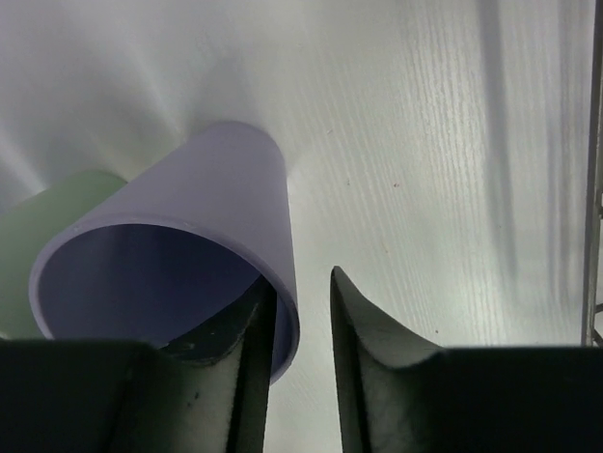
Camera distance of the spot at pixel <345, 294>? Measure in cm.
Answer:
roughly 11.2 centimeters
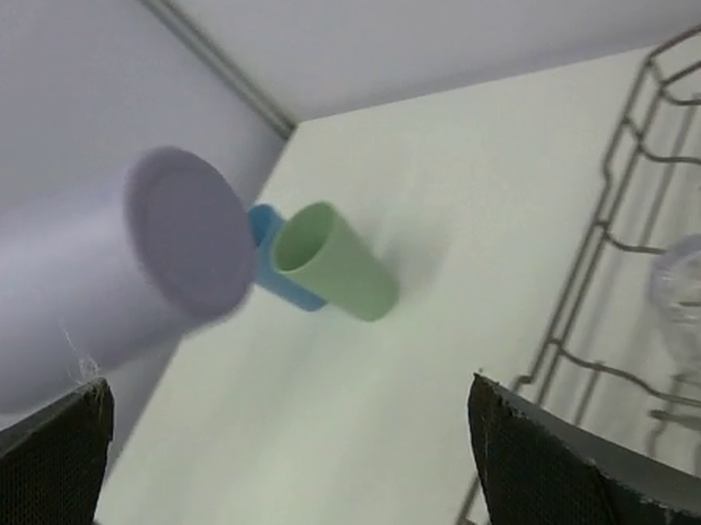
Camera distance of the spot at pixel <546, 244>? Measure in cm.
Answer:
roughly 59.4 centimeters
